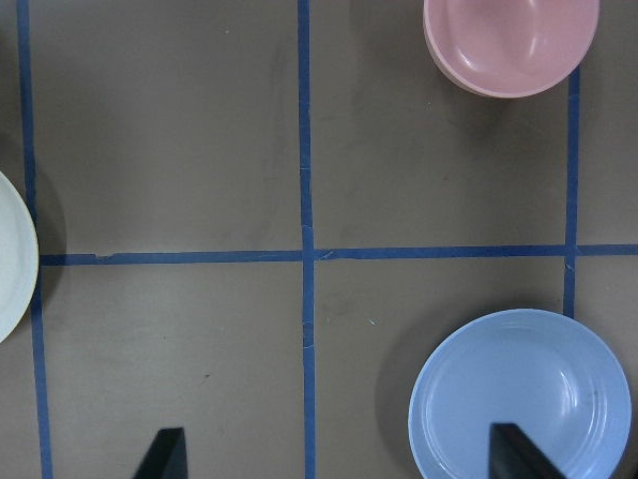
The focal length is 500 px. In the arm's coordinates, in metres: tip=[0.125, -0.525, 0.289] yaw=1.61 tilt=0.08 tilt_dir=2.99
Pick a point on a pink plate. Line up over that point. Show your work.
Pink plate: at (505, 48)
Where the gripper would land: (309, 314)
Offset right in the image: about 0.175 m
Offset up in the image: about 0.229 m
Image right, in the arm's axes = (cos(yaw), sin(yaw)) = (cos(1.61), sin(1.61)) = (-0.039, 0.999)
Image up, in the arm's axes = (-sin(yaw), cos(yaw)) = (-0.999, -0.039)
Move = offset right * image right + offset up * image up = 0.175 * (-0.039, 0.999) + 0.229 * (-0.999, -0.039) = (-0.236, 0.166) m
New position = tip + move = (0.125, -0.525) + (-0.236, 0.166) = (-0.111, -0.359) m
Distance to move = sqrt((-0.236)^2 + 0.166^2) = 0.289 m
Lined up before the move (within 0.02 m)? 0.289 >= 0.02, so no
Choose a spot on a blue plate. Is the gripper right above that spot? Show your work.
Blue plate: at (529, 369)
Where the gripper would land: (309, 314)
Offset right in the image: about 0.202 m
Offset up in the image: about -0.055 m
Image right, in the arm's axes = (cos(yaw), sin(yaw)) = (cos(1.61), sin(1.61)) = (-0.039, 0.999)
Image up, in the arm's axes = (-sin(yaw), cos(yaw)) = (-0.999, -0.039)
Move = offset right * image right + offset up * image up = 0.202 * (-0.039, 0.999) + (-0.055) * (-0.999, -0.039) = (0.047, 0.204) m
New position = tip + move = (0.125, -0.525) + (0.047, 0.204) = (0.172, -0.321) m
Distance to move = sqrt(0.047^2 + 0.204^2) = 0.209 m
Lined up (within 0.02 m)? 0.209 >= 0.02, so no
